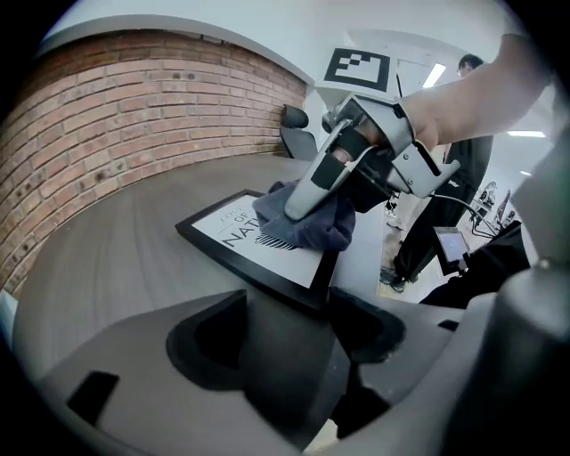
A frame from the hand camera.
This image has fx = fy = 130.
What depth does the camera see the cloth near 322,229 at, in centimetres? Its depth is about 13.4cm.
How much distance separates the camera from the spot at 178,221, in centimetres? Estimated at 18.7cm.
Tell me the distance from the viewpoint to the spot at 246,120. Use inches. The camera is 27.7in from the spot at 246,120.
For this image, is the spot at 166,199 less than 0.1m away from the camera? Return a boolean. False
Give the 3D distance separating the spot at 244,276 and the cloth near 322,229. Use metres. It's about 0.089m.
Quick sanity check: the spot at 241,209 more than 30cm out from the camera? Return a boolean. False
